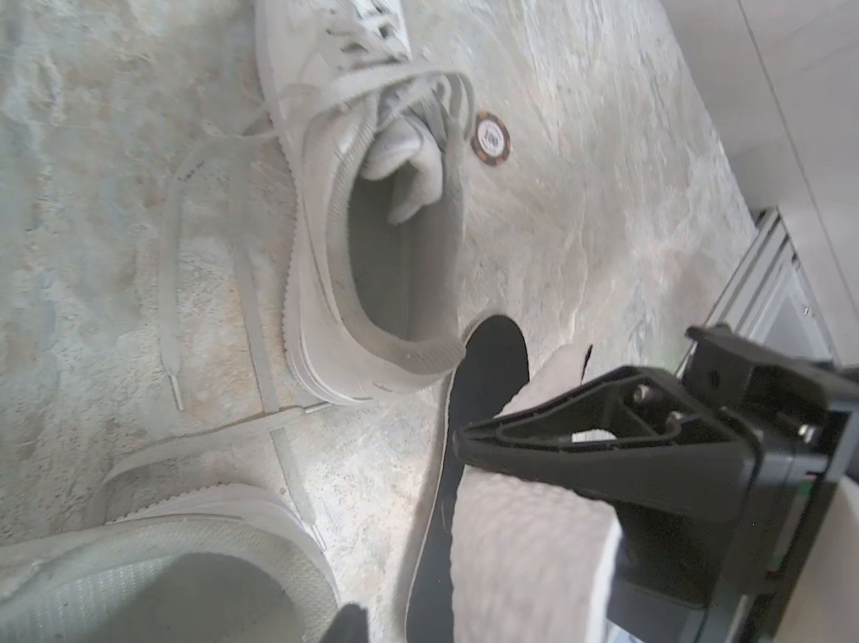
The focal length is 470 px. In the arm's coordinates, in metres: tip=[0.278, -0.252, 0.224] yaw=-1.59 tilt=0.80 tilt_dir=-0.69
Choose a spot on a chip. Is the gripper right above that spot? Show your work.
Chip: at (493, 139)
Spot straight below the gripper: (254, 491)
Error right in the image ~ 0.169 m
Error up in the image ~ 0.243 m
Image right, in the arm's axes = (cos(yaw), sin(yaw)) = (cos(-1.59), sin(-1.59)) = (-0.019, -1.000)
Image up, in the arm's axes = (-sin(yaw), cos(yaw)) = (1.000, -0.019)
Move = error right * image right + error up * image up = 0.169 * (-0.019, -1.000) + 0.243 * (1.000, -0.019) = (0.240, -0.174) m
Target = tip + move = (0.278, -0.252) + (0.240, -0.174) = (0.518, -0.426) m
Distance to move = sqrt(0.240**2 + (-0.174)**2) = 0.296 m
Lined up (within 0.02 m)? 0.296 >= 0.02, so no
